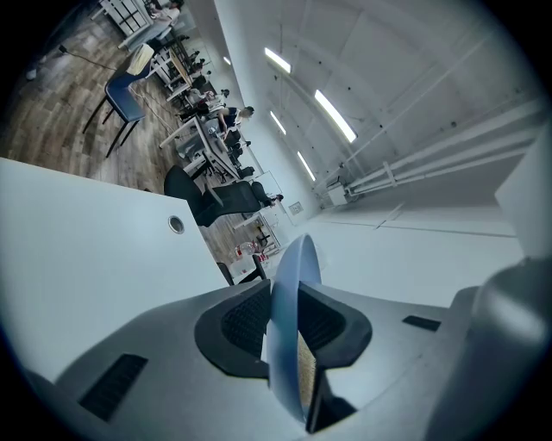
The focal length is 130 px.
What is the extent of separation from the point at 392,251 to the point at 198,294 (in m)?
1.349

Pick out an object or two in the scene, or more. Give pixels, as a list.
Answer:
- plate (289, 327)

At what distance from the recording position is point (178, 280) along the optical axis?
259 mm

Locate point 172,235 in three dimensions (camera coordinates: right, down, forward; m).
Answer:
(-0.310, 0.047, 0.315)

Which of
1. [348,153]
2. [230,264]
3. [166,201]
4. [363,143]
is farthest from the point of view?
[348,153]

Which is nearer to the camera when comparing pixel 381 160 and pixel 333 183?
pixel 381 160

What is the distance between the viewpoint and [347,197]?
10.604ft

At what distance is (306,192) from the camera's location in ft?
16.476

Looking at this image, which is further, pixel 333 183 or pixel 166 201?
pixel 333 183

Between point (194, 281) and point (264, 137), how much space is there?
5927 millimetres

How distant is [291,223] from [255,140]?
12.383 ft

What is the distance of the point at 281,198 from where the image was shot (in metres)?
4.373

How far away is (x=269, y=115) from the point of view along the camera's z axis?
16.242ft

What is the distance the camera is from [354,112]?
2.129 meters

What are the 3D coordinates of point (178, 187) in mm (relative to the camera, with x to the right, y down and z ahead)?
(-859, -273, 932)

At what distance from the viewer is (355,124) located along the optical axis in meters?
2.338

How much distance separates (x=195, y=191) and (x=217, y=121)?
1655mm

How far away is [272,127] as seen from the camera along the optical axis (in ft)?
16.279
